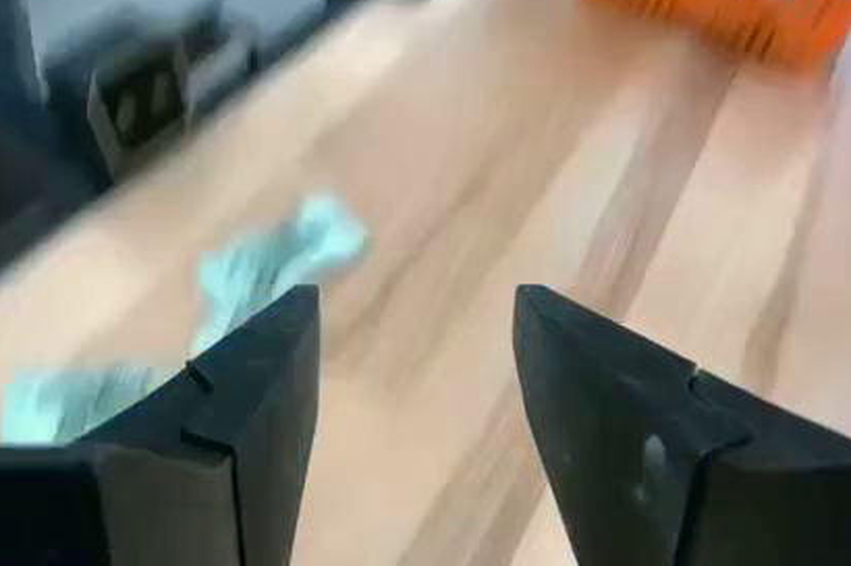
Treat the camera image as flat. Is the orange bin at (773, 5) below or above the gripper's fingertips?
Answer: above
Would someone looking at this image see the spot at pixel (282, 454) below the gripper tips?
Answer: yes
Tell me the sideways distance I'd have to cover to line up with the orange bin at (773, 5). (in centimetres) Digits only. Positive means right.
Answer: 18.6
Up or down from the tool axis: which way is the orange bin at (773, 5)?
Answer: up
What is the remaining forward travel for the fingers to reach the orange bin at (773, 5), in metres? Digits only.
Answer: 0.227
